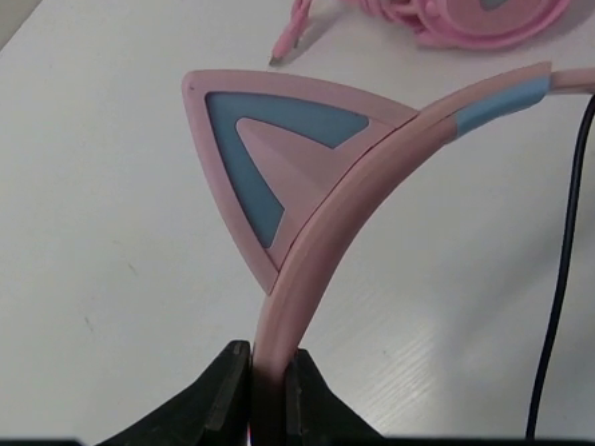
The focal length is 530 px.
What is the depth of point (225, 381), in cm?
11.7
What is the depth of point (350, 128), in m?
0.123
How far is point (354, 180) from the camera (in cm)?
12.1
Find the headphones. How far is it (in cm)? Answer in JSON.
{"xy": [302, 155], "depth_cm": 12.4}
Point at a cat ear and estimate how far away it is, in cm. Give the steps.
Pixel: (278, 138)
Endpoints: (187, 75), (330, 192)
Span in pixels = sqrt((330 - 187)**2 + (192 - 75)**2) = 185 px
Physical span ~ 4.5 cm
Depth = focal length * physical span / span in pixels = 530 * 4.5 / 185 = 12.9 cm
